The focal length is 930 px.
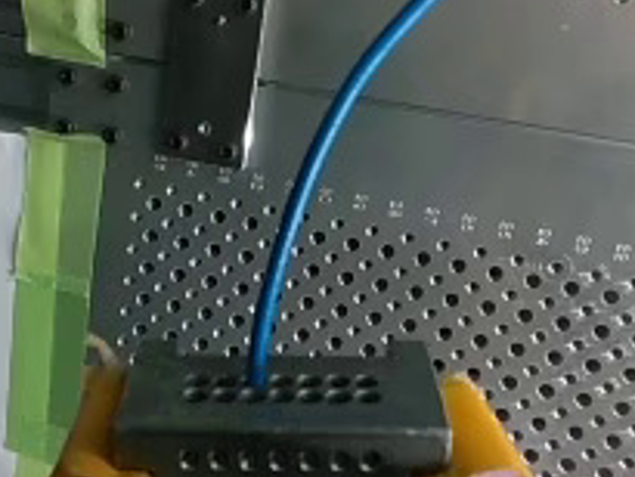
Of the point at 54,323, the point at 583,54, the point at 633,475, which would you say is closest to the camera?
the point at 583,54

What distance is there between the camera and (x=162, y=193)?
1.777ft

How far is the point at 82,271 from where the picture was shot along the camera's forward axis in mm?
563

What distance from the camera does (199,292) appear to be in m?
0.550

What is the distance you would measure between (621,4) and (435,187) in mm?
128

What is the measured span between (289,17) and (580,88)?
156mm

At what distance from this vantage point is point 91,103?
1.767 ft

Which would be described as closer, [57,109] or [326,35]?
[326,35]

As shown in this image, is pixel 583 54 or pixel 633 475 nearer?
pixel 583 54

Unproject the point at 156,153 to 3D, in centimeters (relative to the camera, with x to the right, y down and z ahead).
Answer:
(-9.3, -4.9, 53.6)

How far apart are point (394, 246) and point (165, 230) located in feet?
0.444

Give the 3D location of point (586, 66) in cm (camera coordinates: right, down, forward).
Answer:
(13.6, -8.7, 48.2)

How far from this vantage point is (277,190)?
52.8 cm

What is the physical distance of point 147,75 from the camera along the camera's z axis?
528 mm

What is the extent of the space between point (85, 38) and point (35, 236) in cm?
12.5

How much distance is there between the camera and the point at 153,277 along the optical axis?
55.4 cm

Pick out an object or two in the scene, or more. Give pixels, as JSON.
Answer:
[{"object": "dark grey perforated connector block", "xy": [283, 413]}]

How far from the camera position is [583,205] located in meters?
0.497
